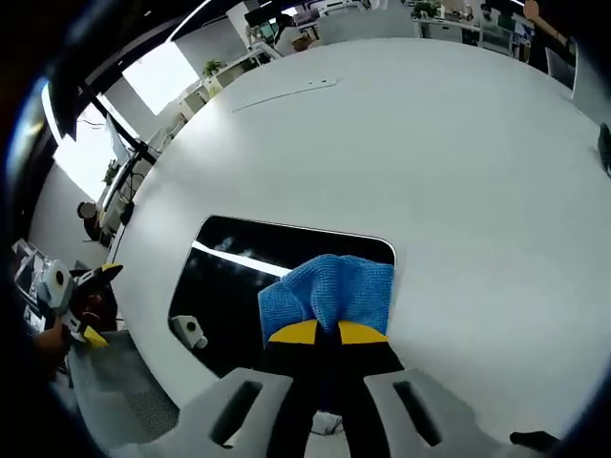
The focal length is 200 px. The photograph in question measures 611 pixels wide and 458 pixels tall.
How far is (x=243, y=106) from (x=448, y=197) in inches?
20.62

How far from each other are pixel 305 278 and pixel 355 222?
0.229 feet

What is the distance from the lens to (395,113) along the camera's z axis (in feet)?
0.73

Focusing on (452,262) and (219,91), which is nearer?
(452,262)

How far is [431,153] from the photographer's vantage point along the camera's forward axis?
175mm

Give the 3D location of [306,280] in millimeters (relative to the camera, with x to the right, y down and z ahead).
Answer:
(-6, 30, 123)

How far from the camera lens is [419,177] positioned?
167mm

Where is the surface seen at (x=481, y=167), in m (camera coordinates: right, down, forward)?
(0.169, -0.066, 0.147)

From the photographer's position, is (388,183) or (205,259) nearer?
(388,183)

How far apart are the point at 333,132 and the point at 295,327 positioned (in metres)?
0.23

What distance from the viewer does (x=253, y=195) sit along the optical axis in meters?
0.23

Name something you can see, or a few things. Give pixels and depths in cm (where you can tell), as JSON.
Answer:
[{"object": "mirror", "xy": [258, 277]}, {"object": "white fitting", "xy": [190, 328], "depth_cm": 16.8}, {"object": "blue cleaning cloth", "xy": [329, 291], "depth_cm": 11.4}]

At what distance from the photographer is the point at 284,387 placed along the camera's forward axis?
5.1cm

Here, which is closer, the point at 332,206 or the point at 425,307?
the point at 425,307

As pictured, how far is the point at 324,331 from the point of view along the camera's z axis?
0.334 feet

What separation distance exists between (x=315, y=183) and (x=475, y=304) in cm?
18.5

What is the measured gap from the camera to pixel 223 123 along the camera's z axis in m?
0.42

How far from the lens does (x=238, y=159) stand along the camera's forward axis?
28.8 cm
